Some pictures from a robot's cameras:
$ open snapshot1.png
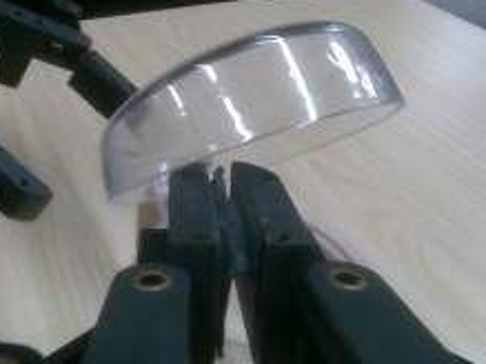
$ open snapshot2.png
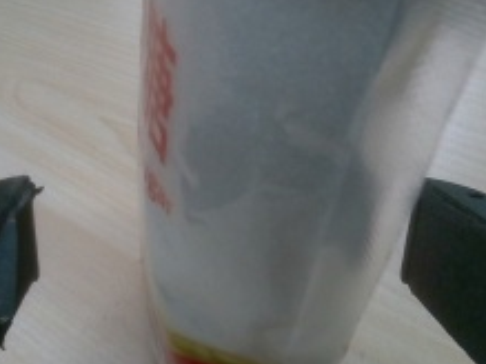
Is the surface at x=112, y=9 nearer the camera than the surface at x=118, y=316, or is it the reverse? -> surface at x=118, y=316
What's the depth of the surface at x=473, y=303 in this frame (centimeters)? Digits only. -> 8.0
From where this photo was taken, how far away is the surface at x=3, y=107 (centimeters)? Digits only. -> 26.1
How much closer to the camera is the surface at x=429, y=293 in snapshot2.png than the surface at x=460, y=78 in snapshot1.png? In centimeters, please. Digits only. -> 39.8
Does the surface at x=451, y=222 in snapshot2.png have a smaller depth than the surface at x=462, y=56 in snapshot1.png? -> Yes.
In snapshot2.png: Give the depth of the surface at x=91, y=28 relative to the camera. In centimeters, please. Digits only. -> 35.6
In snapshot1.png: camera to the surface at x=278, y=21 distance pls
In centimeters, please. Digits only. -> 53.5
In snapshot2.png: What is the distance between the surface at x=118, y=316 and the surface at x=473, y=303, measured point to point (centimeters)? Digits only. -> 11.8
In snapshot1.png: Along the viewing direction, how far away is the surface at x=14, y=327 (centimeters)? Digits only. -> 22.0
